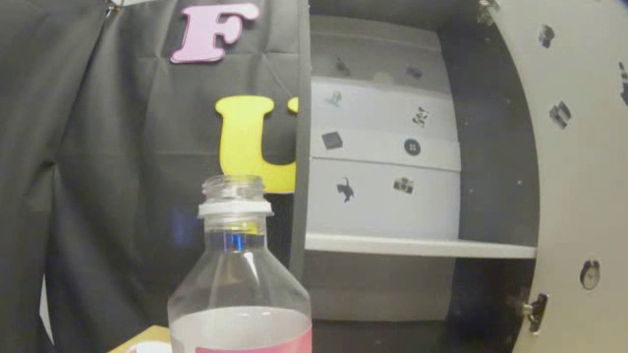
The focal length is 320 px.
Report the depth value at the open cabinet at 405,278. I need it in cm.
About 59.7cm

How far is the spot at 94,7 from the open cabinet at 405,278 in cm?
About 154.0cm

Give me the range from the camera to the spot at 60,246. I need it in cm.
About 72.1cm

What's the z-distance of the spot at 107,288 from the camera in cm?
About 74.1cm

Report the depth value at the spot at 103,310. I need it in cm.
About 72.6cm

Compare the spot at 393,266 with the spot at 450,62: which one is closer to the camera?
The spot at 393,266

